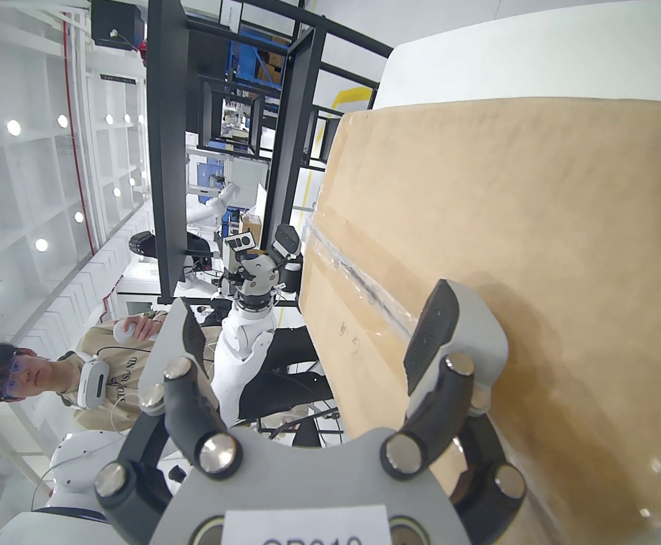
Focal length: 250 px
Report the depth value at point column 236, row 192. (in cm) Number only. 171.4
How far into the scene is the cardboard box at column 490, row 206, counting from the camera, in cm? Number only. 11.0
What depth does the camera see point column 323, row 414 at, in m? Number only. 1.316
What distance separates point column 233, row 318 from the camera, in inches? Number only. 19.0
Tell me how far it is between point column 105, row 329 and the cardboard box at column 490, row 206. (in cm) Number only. 127.5
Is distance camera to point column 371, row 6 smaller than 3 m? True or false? true
